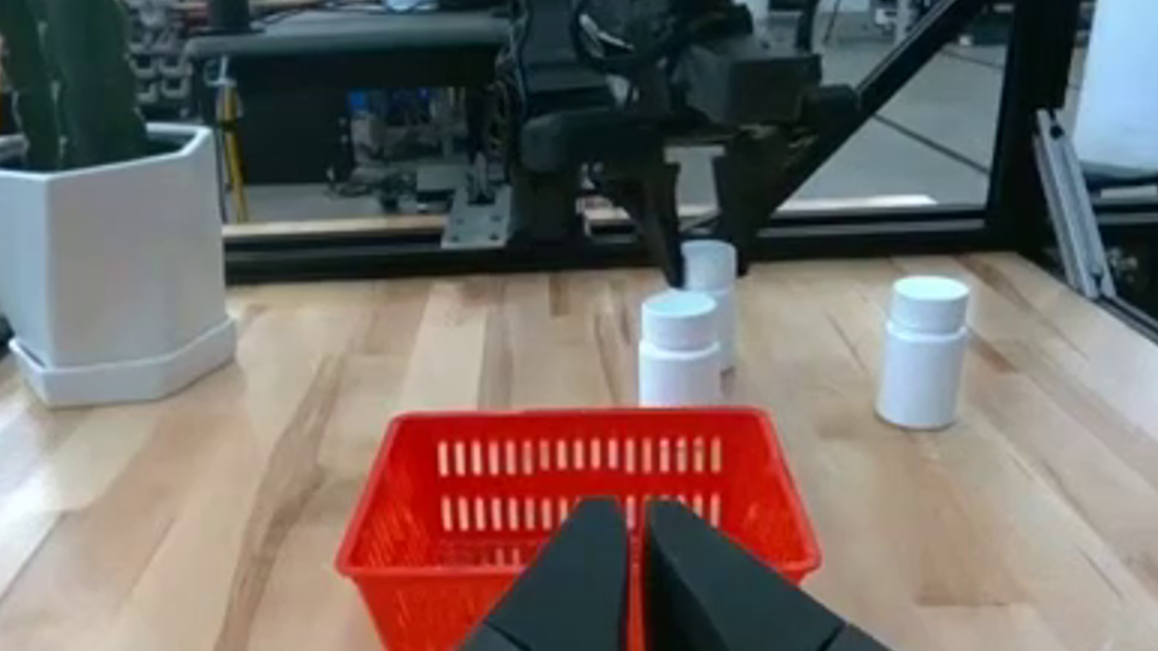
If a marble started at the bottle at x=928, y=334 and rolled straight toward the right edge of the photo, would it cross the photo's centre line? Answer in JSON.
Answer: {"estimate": "no"}
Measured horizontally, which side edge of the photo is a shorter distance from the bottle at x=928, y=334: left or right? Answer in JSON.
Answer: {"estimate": "right"}
